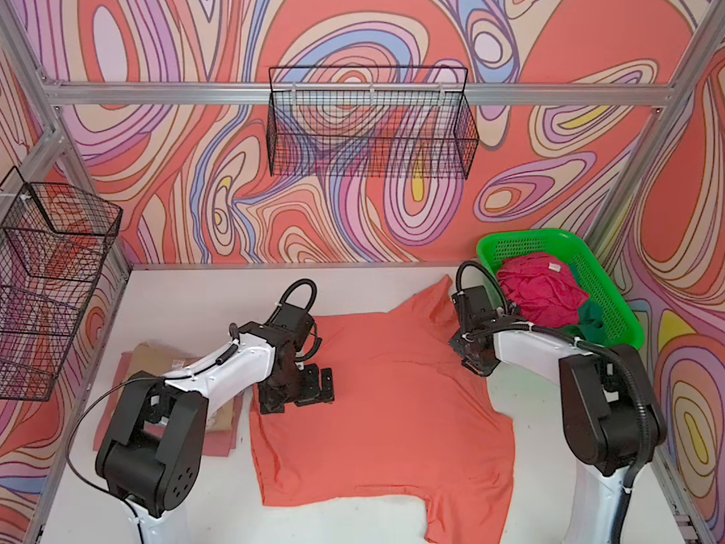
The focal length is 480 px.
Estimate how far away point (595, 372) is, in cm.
55.7
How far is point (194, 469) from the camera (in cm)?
53.0
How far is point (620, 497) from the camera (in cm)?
58.0
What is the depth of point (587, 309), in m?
1.092
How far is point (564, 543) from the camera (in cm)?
67.3
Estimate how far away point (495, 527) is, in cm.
83.0
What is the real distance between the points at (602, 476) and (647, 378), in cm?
12.7
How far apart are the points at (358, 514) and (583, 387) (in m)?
0.473
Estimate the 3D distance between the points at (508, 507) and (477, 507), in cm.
5.7
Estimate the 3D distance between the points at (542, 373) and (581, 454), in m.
0.124
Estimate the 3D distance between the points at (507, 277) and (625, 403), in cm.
58.5
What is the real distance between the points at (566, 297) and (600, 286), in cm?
8.1
